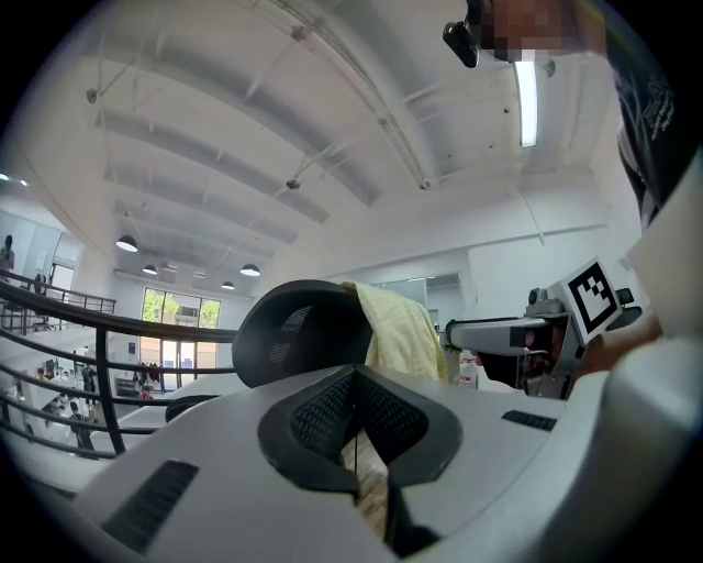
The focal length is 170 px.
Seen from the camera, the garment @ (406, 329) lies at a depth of 16cm.
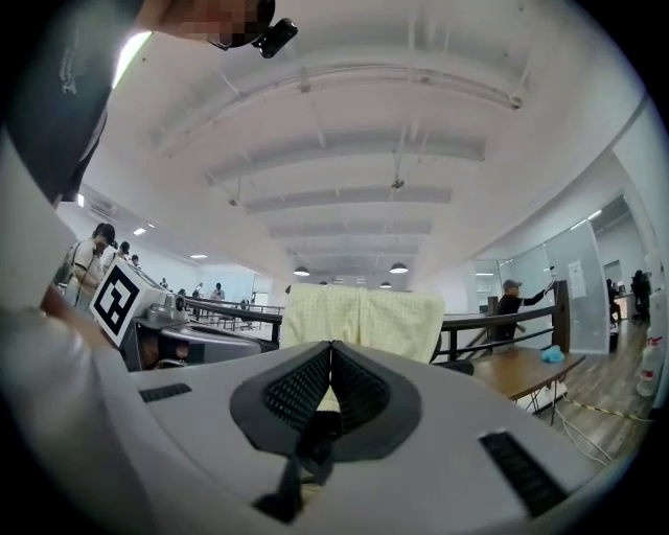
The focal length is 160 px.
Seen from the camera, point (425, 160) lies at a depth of 232cm.
